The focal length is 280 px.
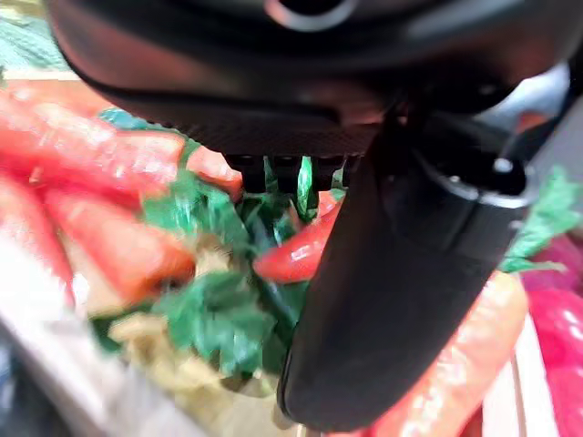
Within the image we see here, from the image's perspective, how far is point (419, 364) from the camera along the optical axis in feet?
0.217

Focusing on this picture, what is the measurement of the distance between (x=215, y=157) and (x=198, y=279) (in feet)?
0.262

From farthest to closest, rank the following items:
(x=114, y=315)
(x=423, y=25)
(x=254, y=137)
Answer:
(x=114, y=315) → (x=254, y=137) → (x=423, y=25)

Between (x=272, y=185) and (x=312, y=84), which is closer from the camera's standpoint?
(x=312, y=84)

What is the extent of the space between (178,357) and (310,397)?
0.059 m

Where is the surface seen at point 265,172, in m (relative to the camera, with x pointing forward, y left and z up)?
(0.130, 0.019, 0.028)

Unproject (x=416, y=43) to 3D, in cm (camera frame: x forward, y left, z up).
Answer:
(4.0, -1.6, 2.8)

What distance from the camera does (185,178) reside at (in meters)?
0.160

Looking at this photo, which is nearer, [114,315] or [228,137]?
[228,137]

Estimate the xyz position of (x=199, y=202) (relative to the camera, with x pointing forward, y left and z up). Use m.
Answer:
(0.152, 0.058, 0.017)

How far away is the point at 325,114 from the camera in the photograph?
5.5 cm

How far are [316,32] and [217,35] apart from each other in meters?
0.015

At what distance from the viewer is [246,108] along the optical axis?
5.7cm

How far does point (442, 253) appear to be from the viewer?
48 millimetres

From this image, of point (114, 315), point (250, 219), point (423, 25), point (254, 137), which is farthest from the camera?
point (250, 219)

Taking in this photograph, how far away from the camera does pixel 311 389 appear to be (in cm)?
8.1

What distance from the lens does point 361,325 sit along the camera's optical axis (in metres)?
0.062

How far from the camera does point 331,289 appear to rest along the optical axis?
6.5 cm

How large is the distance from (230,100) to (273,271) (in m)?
0.090

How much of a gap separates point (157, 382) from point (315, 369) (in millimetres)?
65

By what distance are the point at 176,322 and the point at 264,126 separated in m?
0.091

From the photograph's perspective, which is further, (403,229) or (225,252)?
(225,252)

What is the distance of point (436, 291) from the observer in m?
0.053
